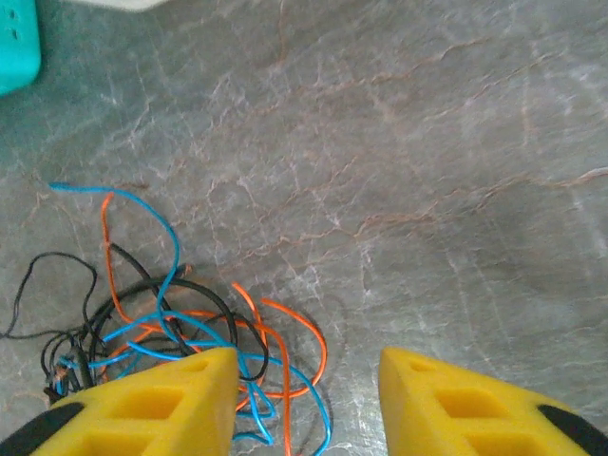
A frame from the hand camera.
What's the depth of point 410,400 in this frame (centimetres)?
Depth: 7 cm.

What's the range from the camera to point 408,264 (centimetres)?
Roughly 14 cm from the viewpoint.

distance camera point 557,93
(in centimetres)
It's roughly 12 cm from the lens.

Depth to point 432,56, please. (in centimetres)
Close to 13 cm.

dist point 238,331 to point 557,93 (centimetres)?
~16 cm

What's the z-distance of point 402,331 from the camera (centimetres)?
14 cm or so.

